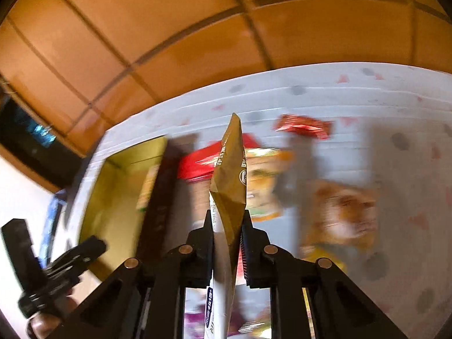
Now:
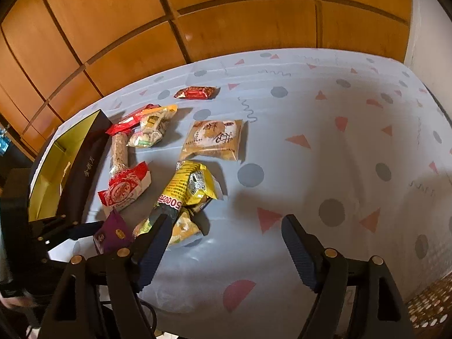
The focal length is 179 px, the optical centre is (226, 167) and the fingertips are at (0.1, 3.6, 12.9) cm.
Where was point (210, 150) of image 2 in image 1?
[348, 243]
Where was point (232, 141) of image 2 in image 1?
[372, 231]
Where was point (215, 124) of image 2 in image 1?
[351, 201]
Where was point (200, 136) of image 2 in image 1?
[332, 216]
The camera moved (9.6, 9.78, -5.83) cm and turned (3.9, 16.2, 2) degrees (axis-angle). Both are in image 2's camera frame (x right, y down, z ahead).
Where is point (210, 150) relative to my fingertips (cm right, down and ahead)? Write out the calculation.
Match in image 1: (348, 243)
Lens distortion: too large to triangulate
Depth by eye ~ 21.0 cm
Right of the camera = (x - centre x) * depth / focal length = (210 - 226) * 21.0 / 179 = -1.9 cm
Down from the camera = (y - centre y) * depth / focal length = (150 - 167) * 21.0 / 179 = -2.0 cm
From the fingertips = (right, down, depth) - fingertips = (-1.9, -2.0, 21.0) - (0.1, 3.6, 12.9) = (-2.0, -5.6, 8.1) cm
Between the fingers? no
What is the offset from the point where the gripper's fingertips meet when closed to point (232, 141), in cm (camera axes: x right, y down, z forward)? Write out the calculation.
Match in image 1: (372, 231)
Lens distortion: too large to triangulate
Depth by eye ~ 21.0 cm
Right of the camera = (x - centre x) * depth / focal length = (232 - 226) * 21.0 / 179 = 0.7 cm
Down from the camera = (y - centre y) * depth / focal length = (141 - 167) * 21.0 / 179 = -3.1 cm
From the fingertips = (right, down, depth) - fingertips = (0.7, -3.1, 21.0) - (0.1, 3.6, 12.9) = (0.6, -6.7, 8.1) cm
Between the fingers? no
